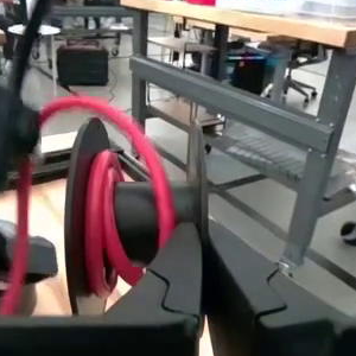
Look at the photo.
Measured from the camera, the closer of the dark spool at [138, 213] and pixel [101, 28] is the dark spool at [138, 213].
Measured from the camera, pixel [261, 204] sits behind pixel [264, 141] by 0.46 meters.
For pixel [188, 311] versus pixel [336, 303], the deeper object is pixel [336, 303].
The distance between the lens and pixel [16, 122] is 0.12 meters.
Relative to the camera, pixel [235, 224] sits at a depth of 1.92 meters.
